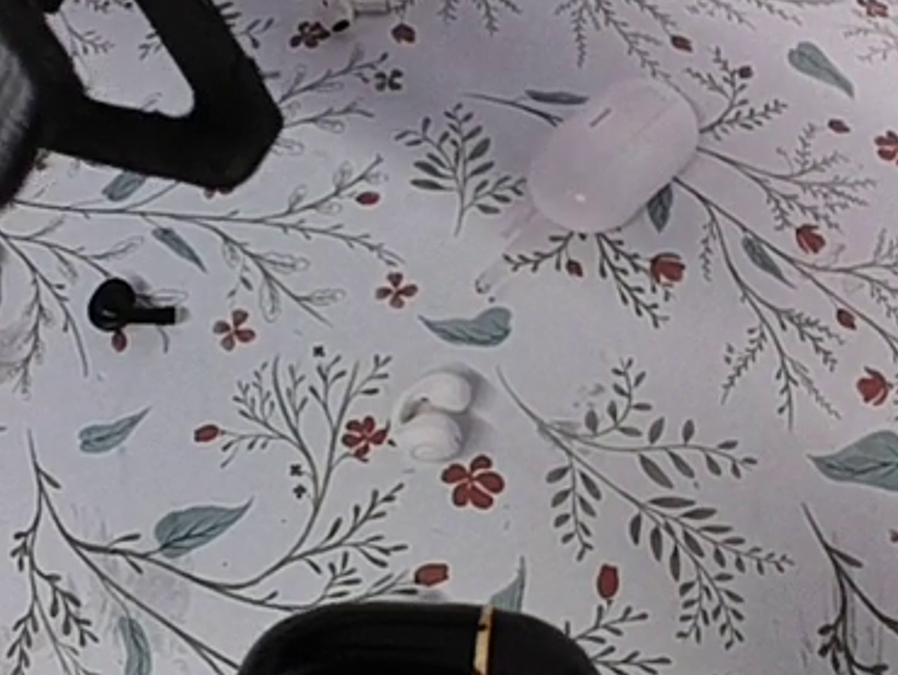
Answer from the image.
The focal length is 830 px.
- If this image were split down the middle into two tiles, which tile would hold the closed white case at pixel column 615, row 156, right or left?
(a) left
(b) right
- (b) right
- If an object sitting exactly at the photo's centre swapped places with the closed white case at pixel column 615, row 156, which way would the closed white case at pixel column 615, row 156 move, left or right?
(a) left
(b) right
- (a) left
